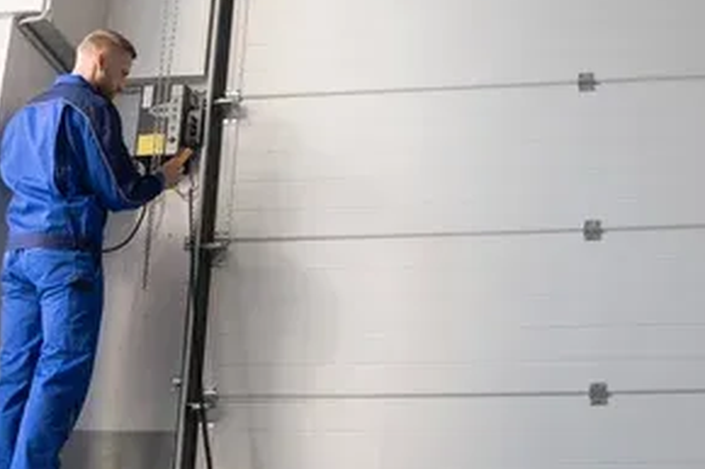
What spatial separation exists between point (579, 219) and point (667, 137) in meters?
0.55

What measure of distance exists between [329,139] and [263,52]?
0.58m

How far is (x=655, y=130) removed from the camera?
4801 mm

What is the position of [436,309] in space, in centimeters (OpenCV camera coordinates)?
(36, 32, 476)

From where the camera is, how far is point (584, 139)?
4.85 meters

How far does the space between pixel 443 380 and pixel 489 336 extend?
0.27 m

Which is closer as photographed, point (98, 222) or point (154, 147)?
point (98, 222)

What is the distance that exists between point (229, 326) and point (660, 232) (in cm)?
193

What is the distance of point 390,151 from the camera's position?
499 cm

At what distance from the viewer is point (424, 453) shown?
459cm

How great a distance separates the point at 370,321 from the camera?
480 cm

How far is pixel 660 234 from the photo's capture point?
4.67 meters

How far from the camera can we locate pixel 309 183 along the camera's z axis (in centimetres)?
504

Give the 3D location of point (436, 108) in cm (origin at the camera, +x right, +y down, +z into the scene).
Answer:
(39, -58, 500)

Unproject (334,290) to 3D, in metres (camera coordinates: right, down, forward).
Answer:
(-0.08, 0.24, 4.87)

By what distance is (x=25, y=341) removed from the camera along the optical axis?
13.8 feet

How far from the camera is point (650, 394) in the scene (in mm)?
4518

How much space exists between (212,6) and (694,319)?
2698 mm

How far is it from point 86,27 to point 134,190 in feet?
4.08
